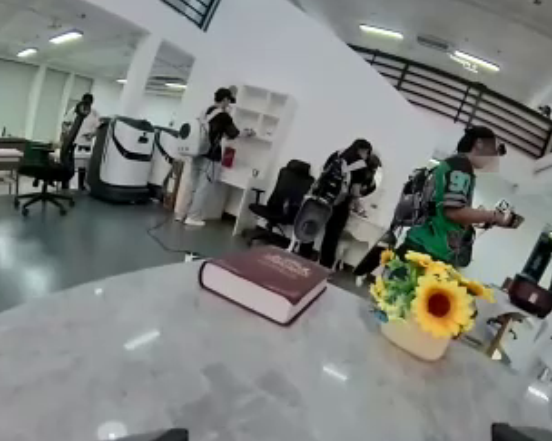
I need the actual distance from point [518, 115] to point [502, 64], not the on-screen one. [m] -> 1.26 meters
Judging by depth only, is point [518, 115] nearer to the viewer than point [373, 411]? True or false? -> false
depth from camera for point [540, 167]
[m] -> 3.25 meters
